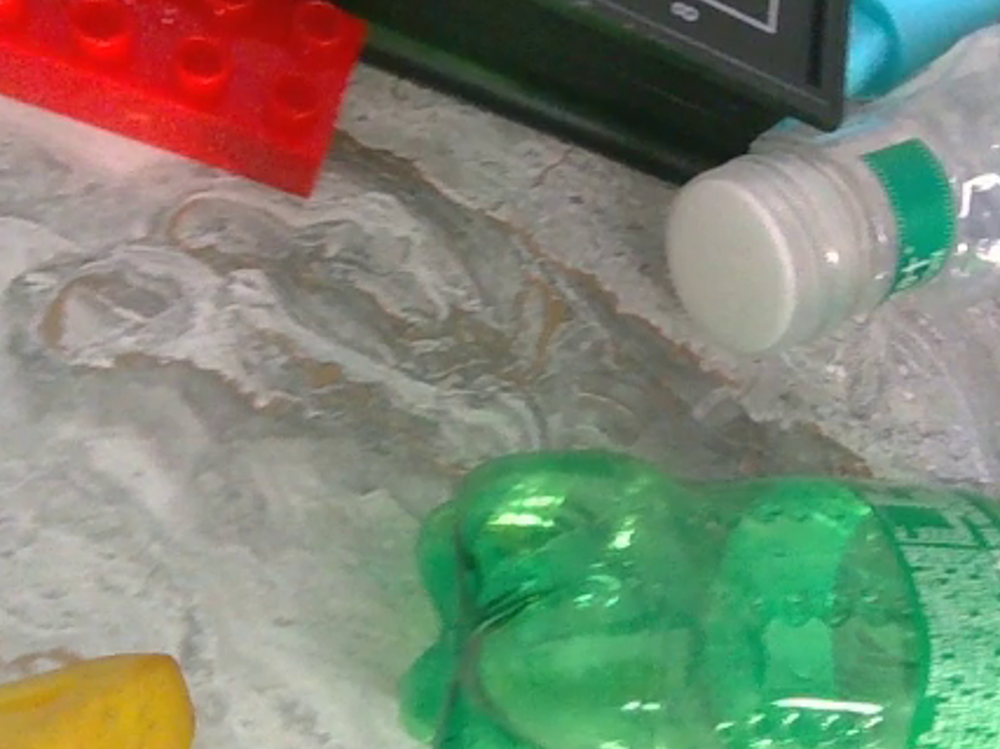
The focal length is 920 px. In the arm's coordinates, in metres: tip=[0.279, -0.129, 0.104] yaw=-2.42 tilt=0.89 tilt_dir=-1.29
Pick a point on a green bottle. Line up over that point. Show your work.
Green bottle: pixel (738, 663)
Going straight down, the gripper lands at: (503, 694)
Error right in the image: about 0.035 m
Error up in the image: about 0.004 m
Image right, in the arm's axes = (cos(yaw), sin(yaw)) = (cos(-2.42), sin(-2.42)) = (-0.751, -0.661)
Image up, in the arm's axes = (-sin(yaw), cos(yaw)) = (0.661, -0.751)
Move = error right * image right + error up * image up = 0.035 * (-0.751, -0.661) + 0.004 * (0.661, -0.751) = (-0.024, -0.026) m
Goal = tip + move = (0.279, -0.129) + (-0.024, -0.026) = (0.255, -0.155) m
Distance to move = sqrt((-0.024)^2 + (-0.026)^2) = 0.035 m
Already lined up (within 0.02 m)? 0.035 >= 0.02, so no
